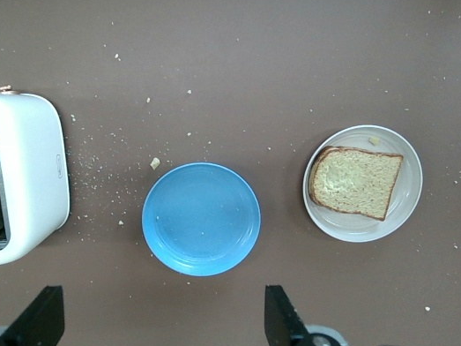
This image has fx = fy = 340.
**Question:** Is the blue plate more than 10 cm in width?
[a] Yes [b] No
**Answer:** a

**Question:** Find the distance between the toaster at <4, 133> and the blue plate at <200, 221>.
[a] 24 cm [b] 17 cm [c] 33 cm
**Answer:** c

